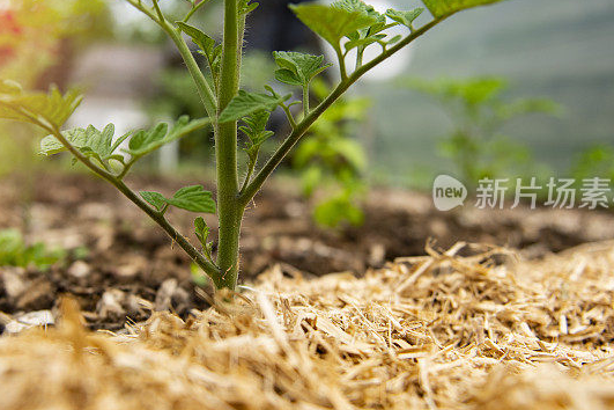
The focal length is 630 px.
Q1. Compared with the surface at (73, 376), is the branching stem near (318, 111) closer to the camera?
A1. no

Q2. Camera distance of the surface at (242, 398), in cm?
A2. 24.1 cm

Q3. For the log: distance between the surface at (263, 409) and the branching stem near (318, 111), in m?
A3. 0.125 m

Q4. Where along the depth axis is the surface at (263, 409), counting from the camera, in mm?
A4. 241 mm

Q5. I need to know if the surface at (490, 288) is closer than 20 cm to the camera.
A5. no

